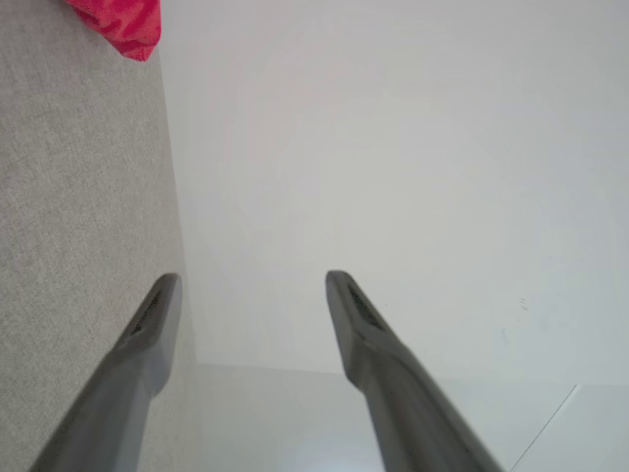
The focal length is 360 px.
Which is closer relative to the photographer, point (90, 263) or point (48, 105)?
point (48, 105)

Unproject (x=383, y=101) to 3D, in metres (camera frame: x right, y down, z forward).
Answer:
(0.078, -0.156, 0.438)

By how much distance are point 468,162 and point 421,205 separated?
74 millimetres

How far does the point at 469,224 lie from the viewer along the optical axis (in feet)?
1.660

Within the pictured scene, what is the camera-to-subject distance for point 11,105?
0.447 feet

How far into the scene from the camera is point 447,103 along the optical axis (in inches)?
17.32

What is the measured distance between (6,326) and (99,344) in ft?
0.275

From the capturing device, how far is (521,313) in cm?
56.9

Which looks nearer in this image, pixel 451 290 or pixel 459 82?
pixel 459 82

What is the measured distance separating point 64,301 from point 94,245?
41 millimetres

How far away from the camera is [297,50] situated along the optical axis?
0.417 meters

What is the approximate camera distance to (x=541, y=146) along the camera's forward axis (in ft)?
1.500

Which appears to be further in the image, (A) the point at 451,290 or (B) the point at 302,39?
(A) the point at 451,290

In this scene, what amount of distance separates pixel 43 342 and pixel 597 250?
0.607 meters

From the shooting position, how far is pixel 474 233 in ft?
1.678

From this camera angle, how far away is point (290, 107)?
44.5cm

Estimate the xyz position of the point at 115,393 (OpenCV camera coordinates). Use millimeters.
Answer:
(-36, 29, 62)

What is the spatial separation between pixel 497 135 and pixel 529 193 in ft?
0.291

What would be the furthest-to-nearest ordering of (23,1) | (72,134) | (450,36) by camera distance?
1. (450,36)
2. (72,134)
3. (23,1)

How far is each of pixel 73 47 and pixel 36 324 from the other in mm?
149

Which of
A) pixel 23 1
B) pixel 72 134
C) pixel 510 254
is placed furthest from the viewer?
pixel 510 254

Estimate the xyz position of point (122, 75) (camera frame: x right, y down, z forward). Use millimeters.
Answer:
(-138, -117, 243)

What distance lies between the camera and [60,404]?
0.181 metres
